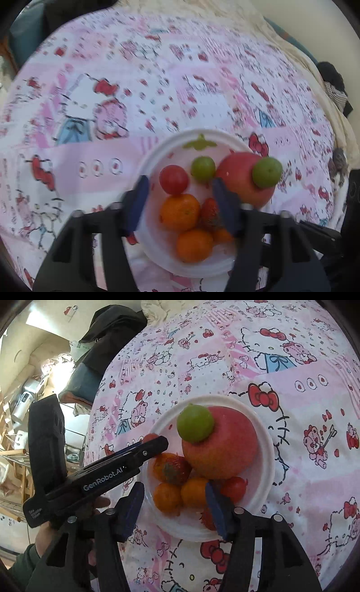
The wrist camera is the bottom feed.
**Question:** need width of the green round fruit seen at (195, 424)
Report lengths in cm. A rough figure will do. Say it as you would aloud.
**Answer:** three centimetres

**Question:** Find the real distance, not the image one, between the large pinkish-red apple seen at (225, 445) and the green round fruit seen at (195, 424). Report lengths in cm. A rough figure will do. Say it as you would aloud.
**Answer:** three centimetres

